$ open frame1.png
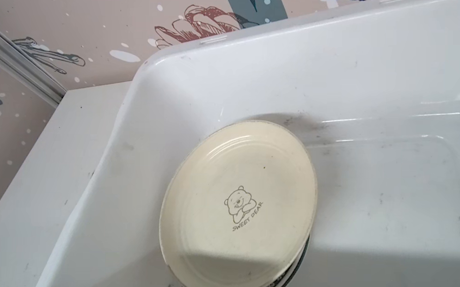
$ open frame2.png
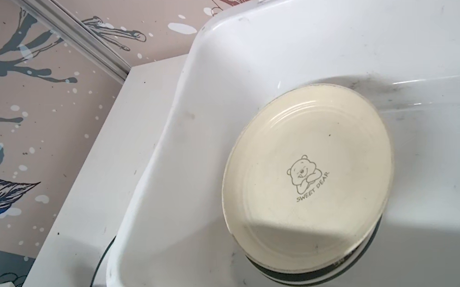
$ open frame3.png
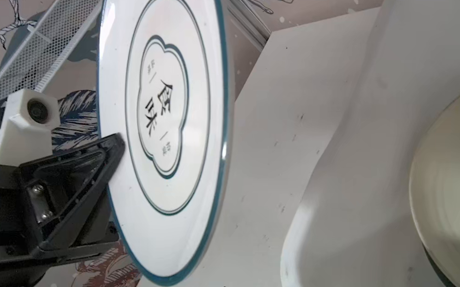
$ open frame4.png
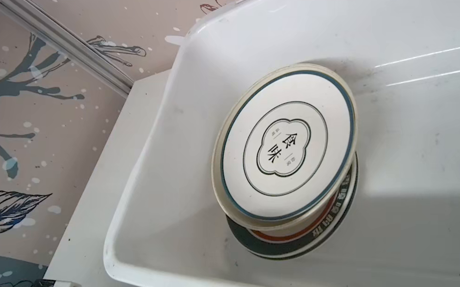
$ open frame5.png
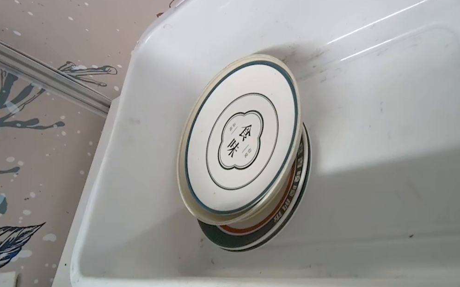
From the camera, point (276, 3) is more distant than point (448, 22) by 7.1 cm.
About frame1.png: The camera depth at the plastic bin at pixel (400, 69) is 31.9 cm.
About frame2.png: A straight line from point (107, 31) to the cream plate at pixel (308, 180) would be 63.2 cm long.
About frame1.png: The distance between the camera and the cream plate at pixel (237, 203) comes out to 37.0 cm.
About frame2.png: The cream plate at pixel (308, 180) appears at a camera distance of 33.4 cm.
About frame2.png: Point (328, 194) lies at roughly 31.3 cm from the camera.
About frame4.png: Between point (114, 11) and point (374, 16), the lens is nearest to point (374, 16).
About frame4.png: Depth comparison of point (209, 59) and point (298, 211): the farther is point (209, 59).
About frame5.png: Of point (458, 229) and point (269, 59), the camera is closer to point (458, 229).
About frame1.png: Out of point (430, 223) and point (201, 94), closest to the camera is point (430, 223).
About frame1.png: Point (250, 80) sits 39.4 cm from the camera.
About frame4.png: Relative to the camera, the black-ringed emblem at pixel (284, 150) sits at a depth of 36.8 cm.
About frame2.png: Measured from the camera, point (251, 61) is 40.8 cm away.
